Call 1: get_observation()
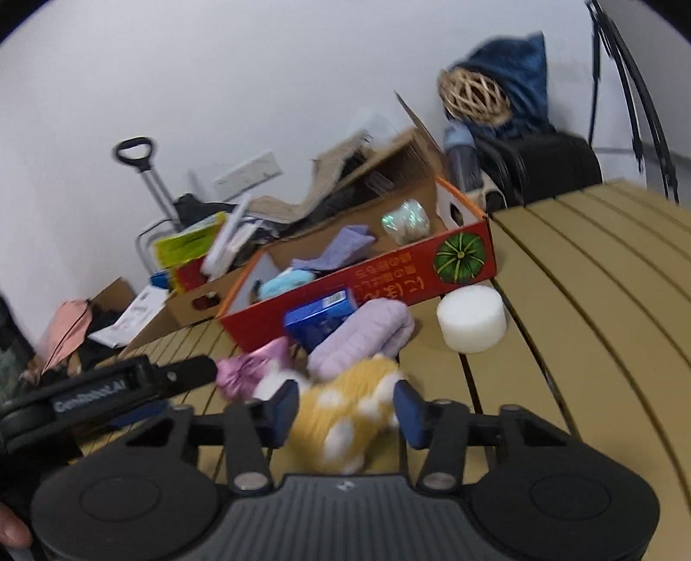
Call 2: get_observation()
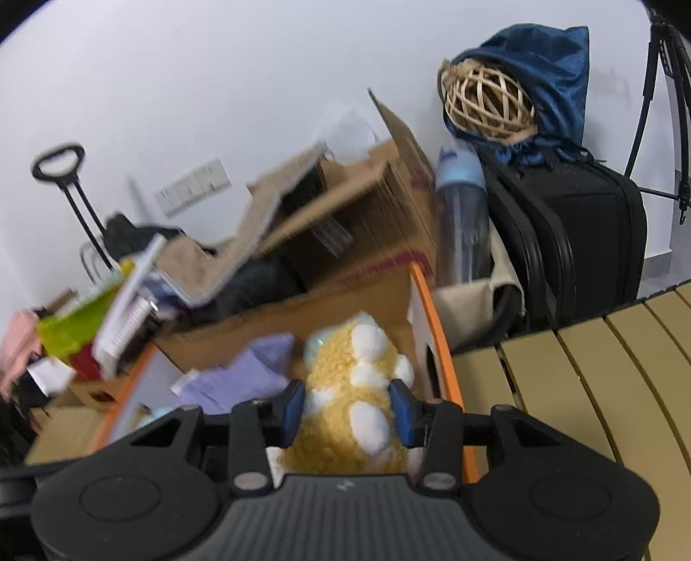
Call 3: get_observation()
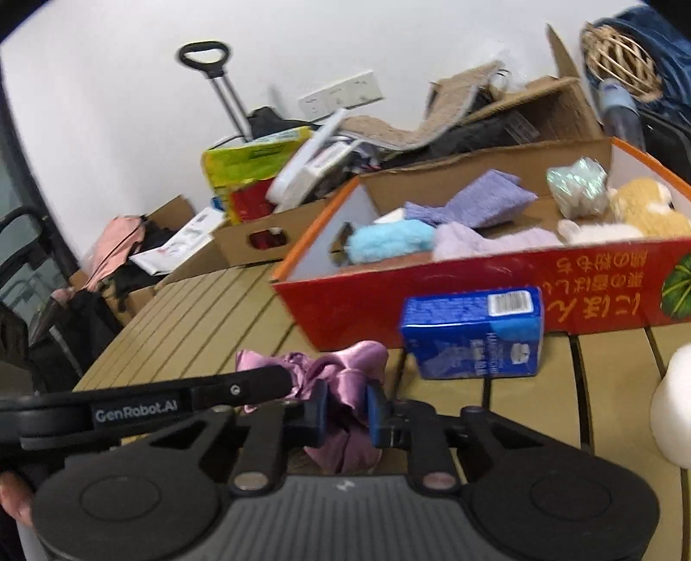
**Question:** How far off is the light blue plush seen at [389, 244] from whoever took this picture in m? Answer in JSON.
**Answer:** {"value_m": 0.259}

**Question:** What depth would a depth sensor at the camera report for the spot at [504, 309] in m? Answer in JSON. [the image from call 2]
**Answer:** {"value_m": 0.284}

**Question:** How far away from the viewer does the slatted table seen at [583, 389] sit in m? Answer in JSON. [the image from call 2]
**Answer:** {"value_m": 0.193}

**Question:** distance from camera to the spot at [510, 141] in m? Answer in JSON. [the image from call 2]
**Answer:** {"value_m": 0.482}

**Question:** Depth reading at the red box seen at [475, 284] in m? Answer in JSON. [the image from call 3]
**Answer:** {"value_m": 0.161}

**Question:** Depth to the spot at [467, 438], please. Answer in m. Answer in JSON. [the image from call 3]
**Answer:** {"value_m": 0.081}

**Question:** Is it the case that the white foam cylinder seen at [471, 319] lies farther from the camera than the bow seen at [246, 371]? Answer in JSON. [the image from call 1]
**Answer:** {"value": false}

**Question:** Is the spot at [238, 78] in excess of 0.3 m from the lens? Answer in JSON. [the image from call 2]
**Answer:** {"value": true}

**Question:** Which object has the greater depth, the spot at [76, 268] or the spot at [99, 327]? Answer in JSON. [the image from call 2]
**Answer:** {"value": "spot at [76, 268]"}

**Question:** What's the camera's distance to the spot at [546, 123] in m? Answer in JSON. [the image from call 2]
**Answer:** {"value_m": 0.424}

